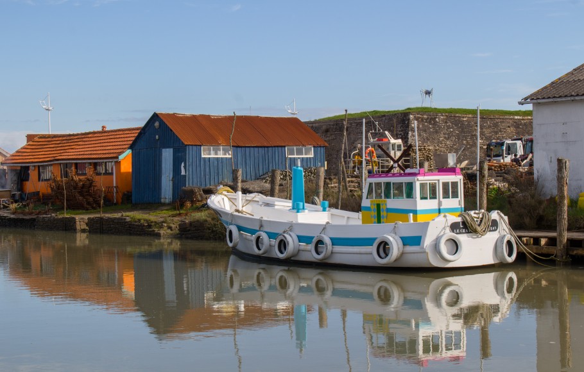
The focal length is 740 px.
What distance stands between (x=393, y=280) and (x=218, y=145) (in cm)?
1668

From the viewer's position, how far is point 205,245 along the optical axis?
2355 cm

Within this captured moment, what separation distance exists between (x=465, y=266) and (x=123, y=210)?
735 inches

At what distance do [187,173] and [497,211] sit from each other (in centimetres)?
1631

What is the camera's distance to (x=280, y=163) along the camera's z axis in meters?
33.3

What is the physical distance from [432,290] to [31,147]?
3137cm

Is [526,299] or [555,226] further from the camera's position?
[555,226]

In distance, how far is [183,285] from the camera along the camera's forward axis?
1590cm

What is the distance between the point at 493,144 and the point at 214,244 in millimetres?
16649

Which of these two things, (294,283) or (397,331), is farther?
(294,283)

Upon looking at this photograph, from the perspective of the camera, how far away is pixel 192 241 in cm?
2486

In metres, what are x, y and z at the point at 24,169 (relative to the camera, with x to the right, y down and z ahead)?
(-14.53, -0.92, 40.06)

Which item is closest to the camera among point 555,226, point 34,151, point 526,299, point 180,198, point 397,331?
point 397,331

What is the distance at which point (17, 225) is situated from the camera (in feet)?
107

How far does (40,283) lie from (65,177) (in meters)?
20.3

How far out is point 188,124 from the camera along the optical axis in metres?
31.9

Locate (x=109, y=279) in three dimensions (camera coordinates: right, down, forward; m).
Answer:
(-4.22, 2.16, 17.02)

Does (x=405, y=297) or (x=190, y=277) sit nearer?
(x=405, y=297)

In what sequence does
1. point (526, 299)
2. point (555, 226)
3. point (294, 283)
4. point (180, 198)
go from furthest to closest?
1. point (180, 198)
2. point (555, 226)
3. point (294, 283)
4. point (526, 299)

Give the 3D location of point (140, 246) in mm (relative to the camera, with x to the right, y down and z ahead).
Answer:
(-4898, 1957, 23781)

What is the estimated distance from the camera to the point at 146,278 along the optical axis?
56.3 feet

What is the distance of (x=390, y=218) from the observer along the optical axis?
17172mm

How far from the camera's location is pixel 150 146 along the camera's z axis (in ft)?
104
